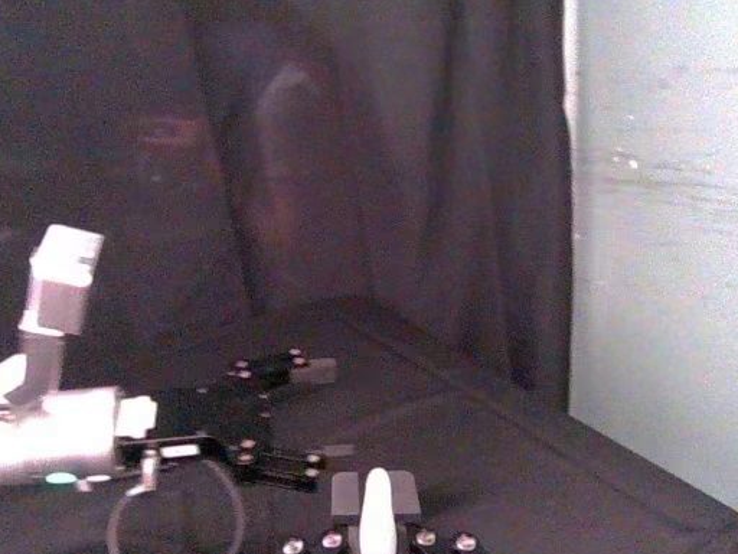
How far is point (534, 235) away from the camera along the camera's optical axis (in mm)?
856

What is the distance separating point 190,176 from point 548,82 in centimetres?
50.6

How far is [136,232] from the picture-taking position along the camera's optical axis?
0.753m

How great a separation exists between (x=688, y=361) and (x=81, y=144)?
833mm

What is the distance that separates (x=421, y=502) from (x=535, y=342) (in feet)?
1.673

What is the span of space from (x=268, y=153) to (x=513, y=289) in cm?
42.6

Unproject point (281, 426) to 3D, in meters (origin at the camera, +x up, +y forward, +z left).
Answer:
(-0.152, 0.574, 0.089)

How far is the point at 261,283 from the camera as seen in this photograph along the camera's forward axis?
85.4cm

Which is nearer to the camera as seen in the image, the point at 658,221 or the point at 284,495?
the point at 284,495

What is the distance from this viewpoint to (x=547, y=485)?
0.461 metres

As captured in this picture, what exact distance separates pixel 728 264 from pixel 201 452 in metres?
0.638

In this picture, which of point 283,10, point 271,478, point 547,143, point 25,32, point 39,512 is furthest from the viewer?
point 547,143

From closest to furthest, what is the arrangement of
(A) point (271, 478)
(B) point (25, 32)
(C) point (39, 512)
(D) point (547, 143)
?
(A) point (271, 478) < (C) point (39, 512) < (B) point (25, 32) < (D) point (547, 143)

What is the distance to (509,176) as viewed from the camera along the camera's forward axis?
0.842 metres

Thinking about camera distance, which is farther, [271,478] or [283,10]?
[283,10]

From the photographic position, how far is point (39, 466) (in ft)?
1.111

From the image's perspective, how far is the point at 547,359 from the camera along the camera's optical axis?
0.911 m

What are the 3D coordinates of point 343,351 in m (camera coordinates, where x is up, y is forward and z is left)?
(-0.095, 0.724, 0.033)

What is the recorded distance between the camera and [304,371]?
422mm

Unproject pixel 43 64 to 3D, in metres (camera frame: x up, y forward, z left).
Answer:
(0.255, 0.652, 0.390)

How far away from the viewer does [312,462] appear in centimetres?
35.1

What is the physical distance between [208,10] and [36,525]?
60.4 centimetres

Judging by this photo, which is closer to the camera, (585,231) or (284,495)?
(284,495)
